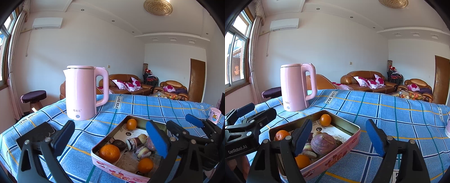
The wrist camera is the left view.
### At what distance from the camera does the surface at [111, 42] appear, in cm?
approximately 261.0 centimeters

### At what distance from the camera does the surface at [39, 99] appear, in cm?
approximately 120.6 centimeters

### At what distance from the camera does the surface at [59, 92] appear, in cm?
approximately 190.6 centimeters

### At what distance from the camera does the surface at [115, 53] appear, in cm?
approximately 284.8 centimeters

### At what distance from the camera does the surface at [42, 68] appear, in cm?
approximately 147.9 centimeters

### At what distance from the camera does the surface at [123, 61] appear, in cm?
approximately 318.0 centimeters

